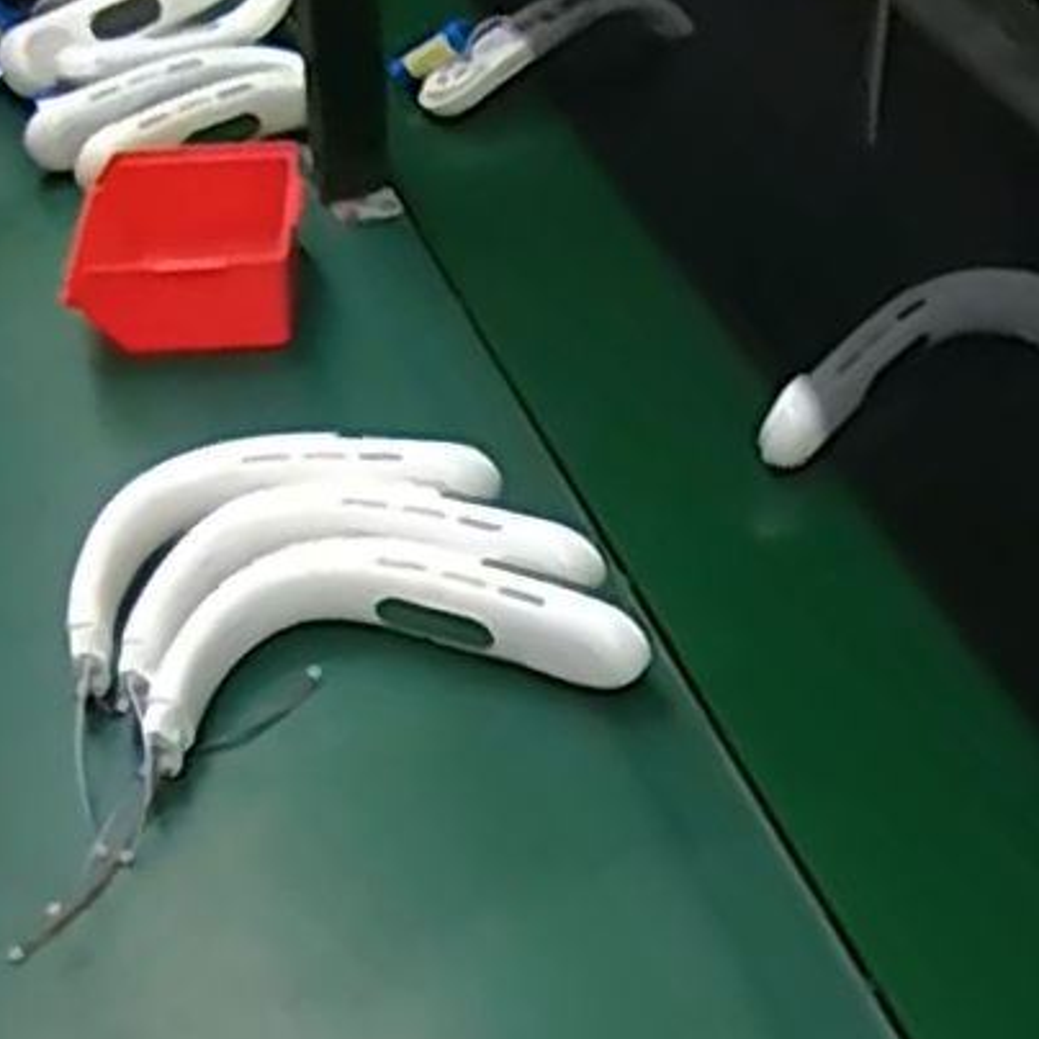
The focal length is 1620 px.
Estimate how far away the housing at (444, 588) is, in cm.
74.9
